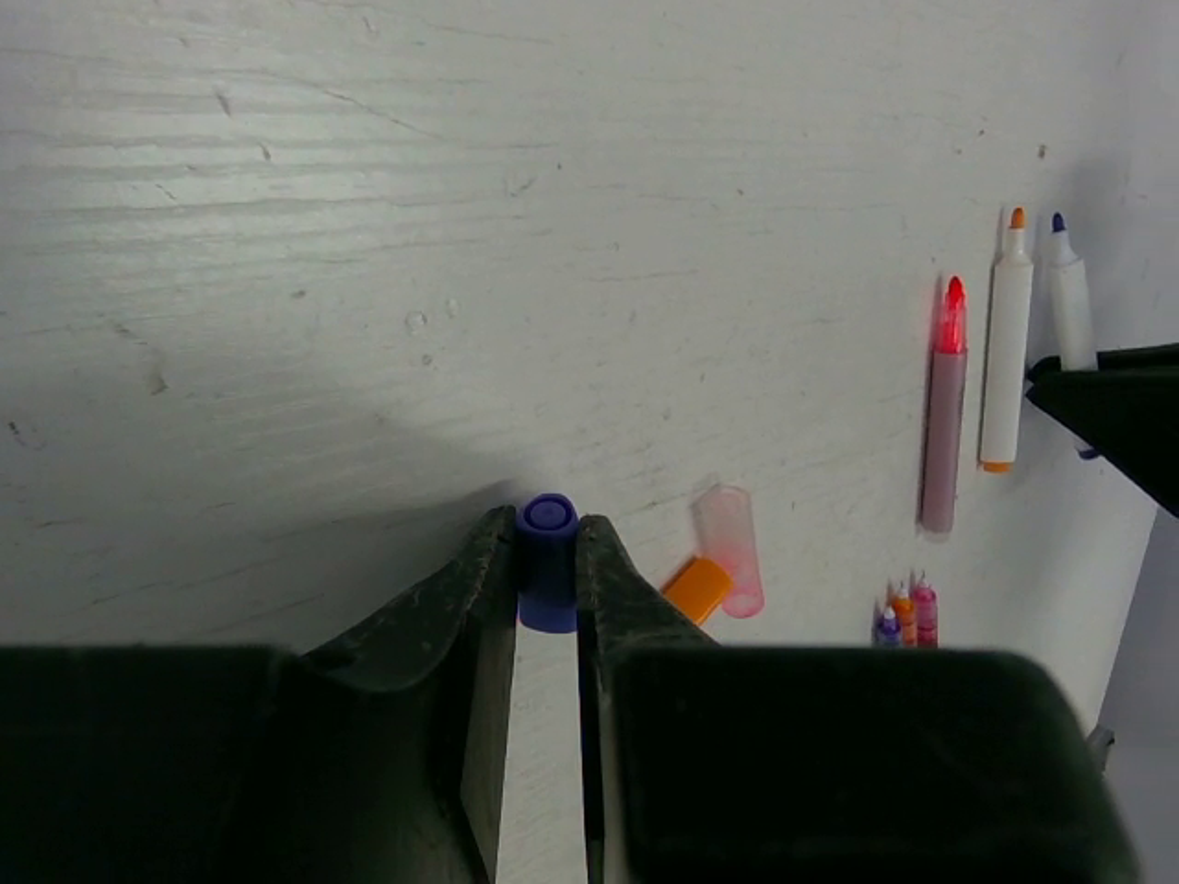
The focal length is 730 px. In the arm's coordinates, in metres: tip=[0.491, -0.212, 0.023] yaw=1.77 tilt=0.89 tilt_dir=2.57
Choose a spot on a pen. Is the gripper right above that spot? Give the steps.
Pen: at (947, 376)
Going straight down, the gripper lands at: (525, 518)
Offset right in the picture: about 0.179 m
Offset up in the picture: about 0.010 m
Picture right, in the arm's axes = (cos(yaw), sin(yaw)) = (cos(1.77), sin(1.77)) = (-0.198, 0.980)
Picture up, in the arm's axes = (-sin(yaw), cos(yaw)) = (-0.980, -0.198)
Move = offset right * picture right + offset up * picture up = 0.179 * (-0.198, 0.980) + 0.010 * (-0.980, -0.198) = (-0.045, 0.173) m
Target = tip + move = (0.491, -0.212) + (-0.045, 0.173) = (0.446, -0.039) m
Length of the move = sqrt((-0.045)^2 + 0.173^2) = 0.179 m
Lined up (within 0.02 m)? 0.179 >= 0.02, so no
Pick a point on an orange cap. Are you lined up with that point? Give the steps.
Orange cap: at (702, 584)
Going straight down, the gripper lands at: (525, 518)
Offset right in the picture: about 0.054 m
Offset up in the picture: about -0.031 m
Picture right, in the arm's axes = (cos(yaw), sin(yaw)) = (cos(1.77), sin(1.77)) = (-0.198, 0.980)
Picture up, in the arm's axes = (-sin(yaw), cos(yaw)) = (-0.980, -0.198)
Move = offset right * picture right + offset up * picture up = 0.054 * (-0.198, 0.980) + (-0.031) * (-0.980, -0.198) = (0.020, 0.059) m
Target = tip + move = (0.491, -0.212) + (0.020, 0.059) = (0.511, -0.153) m
Length of the move = sqrt(0.020^2 + 0.059^2) = 0.062 m
Lined up (within 0.02 m)? 0.062 >= 0.02, so no
